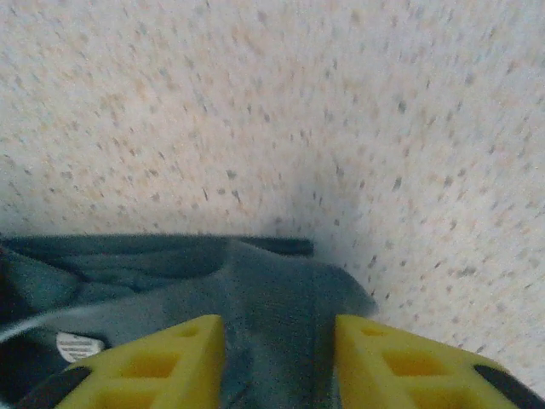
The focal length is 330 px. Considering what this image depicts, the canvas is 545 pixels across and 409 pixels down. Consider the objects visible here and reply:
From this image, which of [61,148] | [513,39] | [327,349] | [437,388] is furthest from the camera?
[61,148]

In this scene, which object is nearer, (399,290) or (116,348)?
(116,348)

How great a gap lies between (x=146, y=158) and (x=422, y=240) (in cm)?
12.9

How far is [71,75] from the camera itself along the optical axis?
15.8 cm

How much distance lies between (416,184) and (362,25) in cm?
7.0

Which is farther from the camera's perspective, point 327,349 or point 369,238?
point 369,238

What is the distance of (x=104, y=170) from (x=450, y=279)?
16.4 cm

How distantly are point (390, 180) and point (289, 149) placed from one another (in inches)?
1.77

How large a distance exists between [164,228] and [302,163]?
0.071 meters

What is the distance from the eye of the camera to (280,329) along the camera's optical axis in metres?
0.094

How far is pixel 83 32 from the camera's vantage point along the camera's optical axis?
0.156 m

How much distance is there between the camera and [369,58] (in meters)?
0.138

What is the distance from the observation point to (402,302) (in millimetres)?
143

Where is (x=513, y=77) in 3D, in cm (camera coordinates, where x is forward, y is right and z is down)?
(13.1, 9.5, -5.2)

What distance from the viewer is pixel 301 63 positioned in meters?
0.143

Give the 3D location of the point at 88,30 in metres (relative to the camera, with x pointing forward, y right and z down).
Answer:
(0.156, -0.087, -0.084)

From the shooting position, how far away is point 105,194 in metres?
0.160

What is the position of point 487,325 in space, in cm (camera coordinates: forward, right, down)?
(13.9, 9.0, 4.9)

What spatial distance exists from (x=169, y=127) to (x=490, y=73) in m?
0.137

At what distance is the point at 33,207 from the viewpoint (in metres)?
0.166

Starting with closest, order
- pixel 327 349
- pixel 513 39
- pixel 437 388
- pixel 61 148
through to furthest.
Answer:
pixel 437 388 → pixel 327 349 → pixel 513 39 → pixel 61 148

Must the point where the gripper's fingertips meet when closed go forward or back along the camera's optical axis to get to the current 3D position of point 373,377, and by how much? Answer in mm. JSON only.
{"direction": "back", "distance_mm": 33}

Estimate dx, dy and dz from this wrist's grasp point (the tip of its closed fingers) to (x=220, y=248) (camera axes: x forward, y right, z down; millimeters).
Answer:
(58, -25, -16)

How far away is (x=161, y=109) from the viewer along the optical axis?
15.3 cm

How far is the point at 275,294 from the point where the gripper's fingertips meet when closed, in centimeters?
1.1

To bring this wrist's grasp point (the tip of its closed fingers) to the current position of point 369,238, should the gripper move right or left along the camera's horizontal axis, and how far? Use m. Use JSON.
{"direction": "right", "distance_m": 0.040}

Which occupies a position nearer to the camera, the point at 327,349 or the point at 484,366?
the point at 484,366
